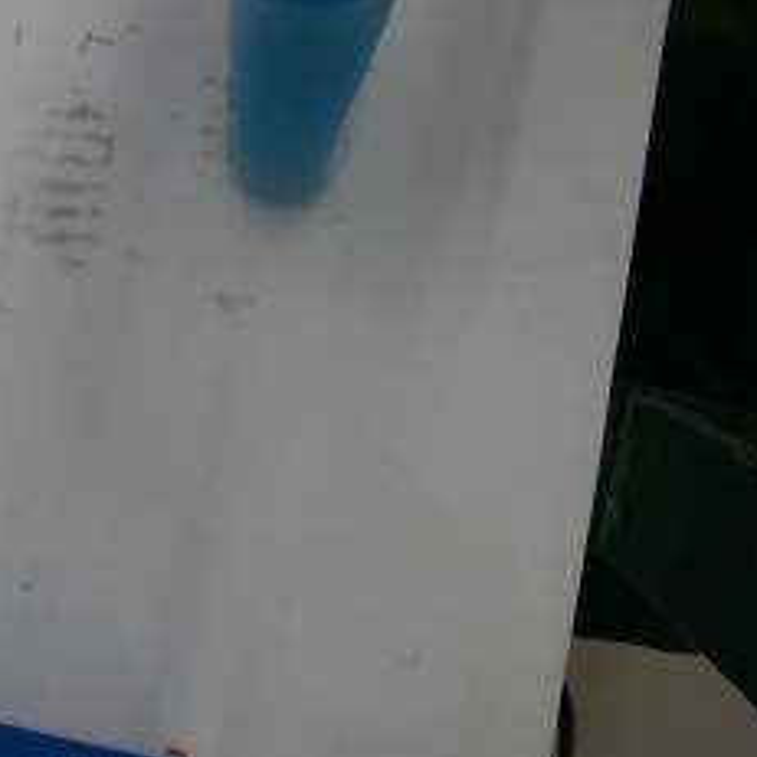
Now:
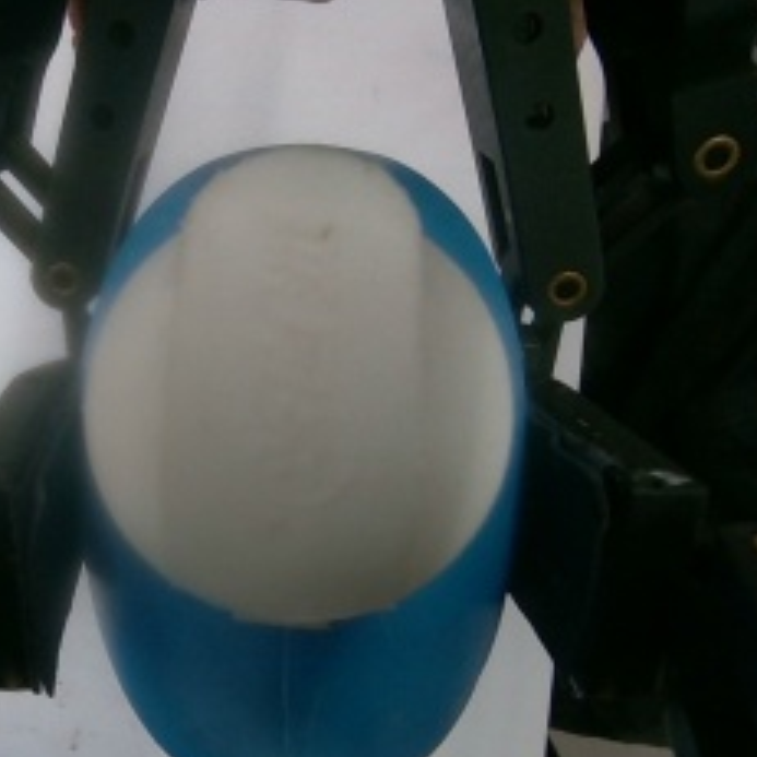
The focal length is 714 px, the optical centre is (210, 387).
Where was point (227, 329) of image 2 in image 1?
out of view
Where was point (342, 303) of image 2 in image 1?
out of view
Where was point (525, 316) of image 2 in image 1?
moved
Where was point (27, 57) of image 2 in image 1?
moved
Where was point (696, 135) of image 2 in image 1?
moved
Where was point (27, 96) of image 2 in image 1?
moved
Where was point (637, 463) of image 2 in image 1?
on the gripper
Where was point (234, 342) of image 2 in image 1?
out of view
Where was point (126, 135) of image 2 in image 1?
moved
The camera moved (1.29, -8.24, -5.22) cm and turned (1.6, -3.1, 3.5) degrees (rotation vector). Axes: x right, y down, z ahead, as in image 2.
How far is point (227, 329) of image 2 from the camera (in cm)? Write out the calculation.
In image 1: out of view, so can't triangulate
Depth ≈ 7.2 cm
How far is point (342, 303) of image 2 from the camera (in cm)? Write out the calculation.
In image 1: out of view, so can't triangulate
Depth ≈ 7.1 cm
